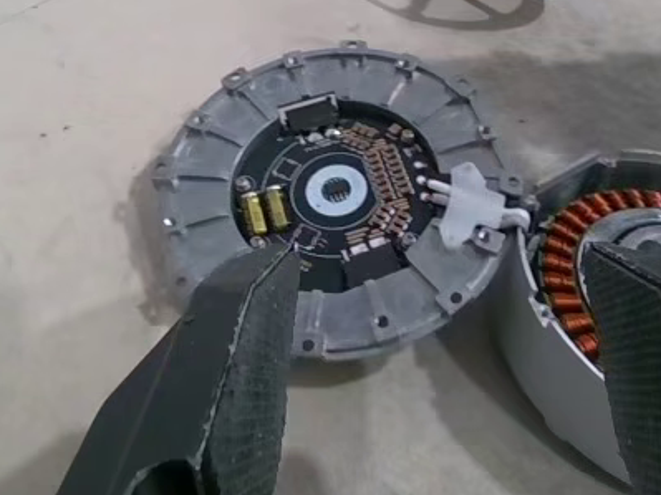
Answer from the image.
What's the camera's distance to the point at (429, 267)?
14cm
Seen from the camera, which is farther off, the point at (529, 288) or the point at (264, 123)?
the point at (264, 123)
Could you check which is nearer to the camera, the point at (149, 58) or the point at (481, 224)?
the point at (481, 224)
